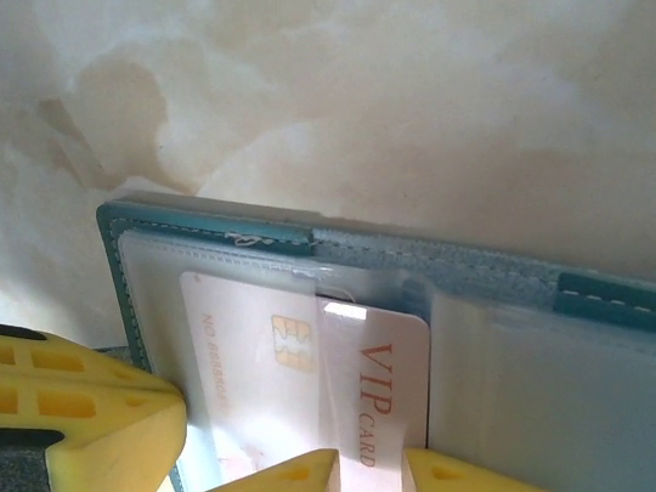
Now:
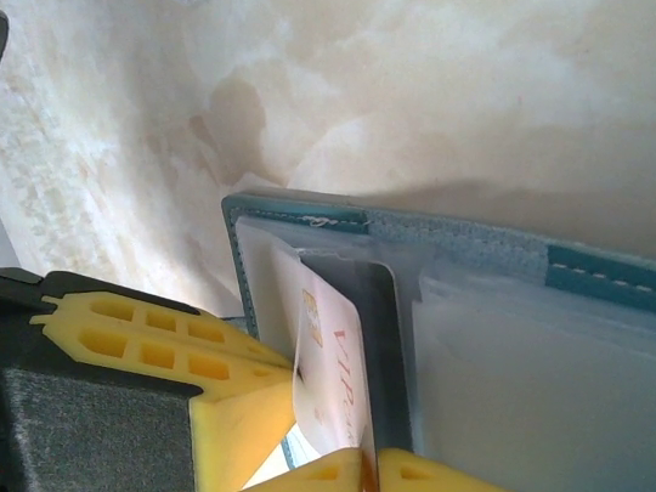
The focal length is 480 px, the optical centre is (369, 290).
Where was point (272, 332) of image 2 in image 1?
[170, 366]
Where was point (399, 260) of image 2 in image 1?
[356, 285]
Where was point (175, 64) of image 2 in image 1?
[15, 27]
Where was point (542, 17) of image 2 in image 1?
[549, 36]
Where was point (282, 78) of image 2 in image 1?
[196, 65]
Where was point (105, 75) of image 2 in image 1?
out of view
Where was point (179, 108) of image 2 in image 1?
[21, 86]
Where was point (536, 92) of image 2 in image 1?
[534, 114]
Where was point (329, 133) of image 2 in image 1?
[263, 136]
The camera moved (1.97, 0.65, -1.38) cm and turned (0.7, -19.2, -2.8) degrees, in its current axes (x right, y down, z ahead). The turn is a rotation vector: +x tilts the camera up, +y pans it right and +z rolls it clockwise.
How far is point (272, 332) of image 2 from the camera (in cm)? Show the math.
Same point in image 1: (170, 366)
Lens distortion: small
With the camera's turn undone = (170, 366) rotated by (-0.7, 19.2, 2.8) degrees = (338, 361)
Parallax in x = 338 − 272 = 66 px
Pixels from centre = 338 − 369 = -31 px
Depth = (focal length × move right − pixels from centre × move ahead) ÷ parallax = (480 × 1.97 − (-31) × (-1.38)) ÷ 66 = (945.6 − 42.78) ÷ 66 = 902.82 ÷ 66 = 13.7 cm
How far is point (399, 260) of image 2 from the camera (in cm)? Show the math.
Same point in image 1: (356, 285)
Lens distortion: small
With the camera's turn undone = (356, 285) rotated by (-0.7, 19.2, 2.8) degrees = (522, 294)
Parallax in x = 522 − 399 = 123 px
Pixels from centre = 522 − 369 = 153 px
Depth = (focal length × move right − pixels from centre × move ahead) ÷ parallax = (480 × 1.97 − 153 × (-1.38)) ÷ 123 = (945.6 − (-211.14)) ÷ 123 = 1156.74 ÷ 123 = 9.4 cm
